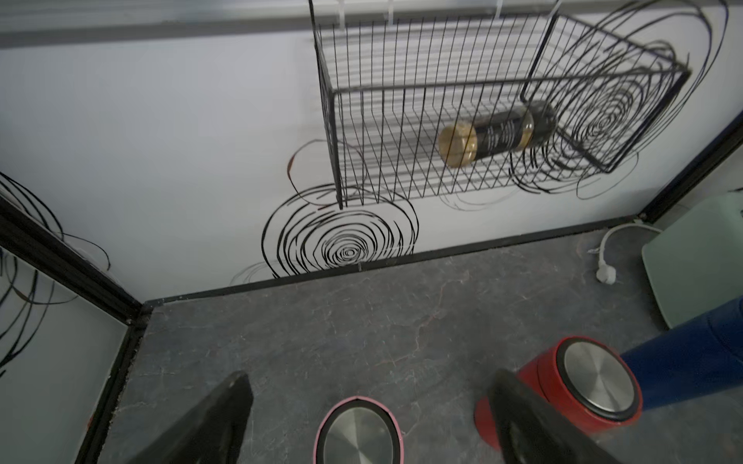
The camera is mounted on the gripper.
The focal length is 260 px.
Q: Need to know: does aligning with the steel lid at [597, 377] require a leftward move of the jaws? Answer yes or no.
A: No
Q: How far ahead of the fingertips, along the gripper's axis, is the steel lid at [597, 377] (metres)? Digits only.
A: 0.074
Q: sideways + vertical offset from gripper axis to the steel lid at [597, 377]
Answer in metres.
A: right by 0.183; down by 0.102
